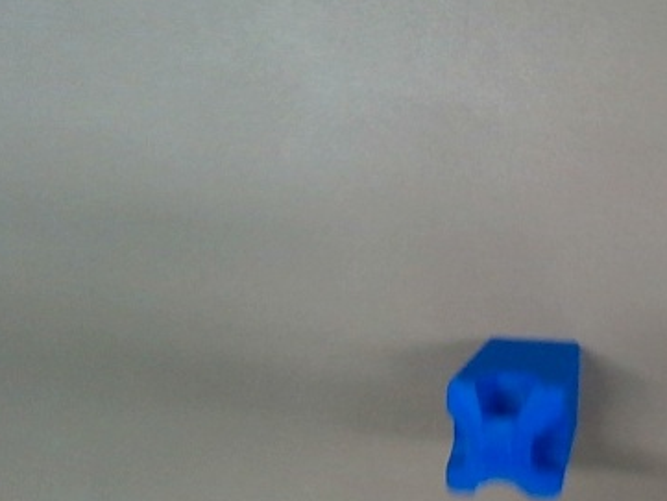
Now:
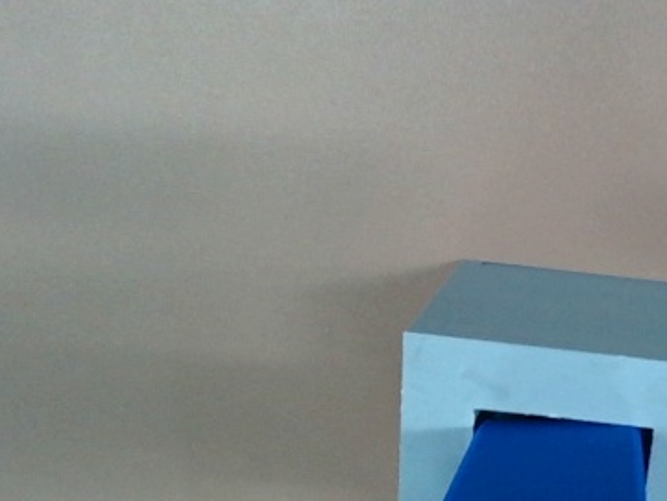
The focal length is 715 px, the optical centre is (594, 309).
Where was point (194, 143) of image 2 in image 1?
out of view
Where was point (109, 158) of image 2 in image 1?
[640, 244]
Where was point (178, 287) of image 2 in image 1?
[662, 347]
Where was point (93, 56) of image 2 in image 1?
[651, 170]
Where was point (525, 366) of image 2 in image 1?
out of view
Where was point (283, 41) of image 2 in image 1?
out of view
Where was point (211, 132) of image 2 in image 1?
out of view
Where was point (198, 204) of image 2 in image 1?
out of view
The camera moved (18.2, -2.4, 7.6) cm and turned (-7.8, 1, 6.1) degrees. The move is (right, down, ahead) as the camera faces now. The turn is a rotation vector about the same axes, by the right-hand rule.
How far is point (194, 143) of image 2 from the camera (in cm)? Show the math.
Match in image 1: out of view, so can't triangulate
Depth by eye ~ 24.9 cm
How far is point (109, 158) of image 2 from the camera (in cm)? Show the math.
Match in image 1: (640, 244)
Lens distortion: small
Without the rotation = (640, 244) rotated by (7.8, -1, -6.1) degrees = (616, 140)
Disparity in x = 616 - 109 = 507 px
Pixels from centre = 616 - 594 = 22 px
Depth = (focal length * move right - pixels from centre * move ahead) / disparity = (715 * 18.2 - 22 * 7.6) / 507 = (13013 - 167.2) / 507 = 12845.8 / 507 = 25.3 cm
